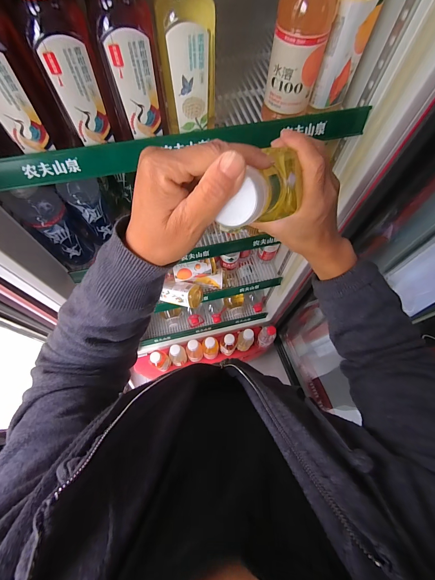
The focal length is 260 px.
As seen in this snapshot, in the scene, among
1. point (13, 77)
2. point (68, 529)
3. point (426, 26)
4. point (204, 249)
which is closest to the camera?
point (68, 529)

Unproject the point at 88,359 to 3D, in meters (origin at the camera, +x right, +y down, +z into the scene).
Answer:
(-0.137, 0.074, 0.275)

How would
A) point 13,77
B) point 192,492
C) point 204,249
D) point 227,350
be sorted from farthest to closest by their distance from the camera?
point 227,350
point 204,249
point 13,77
point 192,492

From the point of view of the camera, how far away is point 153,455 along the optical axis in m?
0.211

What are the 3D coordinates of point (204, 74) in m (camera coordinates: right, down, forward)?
(-0.014, -0.244, 0.293)

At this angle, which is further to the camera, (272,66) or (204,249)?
(204,249)

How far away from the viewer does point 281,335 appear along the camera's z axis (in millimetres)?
1154

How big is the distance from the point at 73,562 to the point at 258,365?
1432mm

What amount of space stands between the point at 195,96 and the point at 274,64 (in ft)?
0.361

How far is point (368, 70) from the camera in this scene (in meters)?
0.368

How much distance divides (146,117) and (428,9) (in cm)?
33.3

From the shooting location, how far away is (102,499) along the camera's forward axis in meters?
0.174

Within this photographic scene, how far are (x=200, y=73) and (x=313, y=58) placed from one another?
139 mm

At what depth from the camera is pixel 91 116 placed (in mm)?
302

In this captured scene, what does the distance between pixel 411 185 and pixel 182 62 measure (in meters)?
0.346

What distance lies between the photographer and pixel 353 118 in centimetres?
40.1

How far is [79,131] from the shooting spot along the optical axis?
1.024 ft

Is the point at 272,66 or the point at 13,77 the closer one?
the point at 13,77

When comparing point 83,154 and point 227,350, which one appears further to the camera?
point 227,350

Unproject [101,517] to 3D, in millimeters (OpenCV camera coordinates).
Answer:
(-75, 146, 167)

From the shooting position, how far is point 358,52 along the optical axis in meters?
0.332

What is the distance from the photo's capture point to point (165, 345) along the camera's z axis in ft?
3.553

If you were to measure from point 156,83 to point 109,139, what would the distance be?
91mm
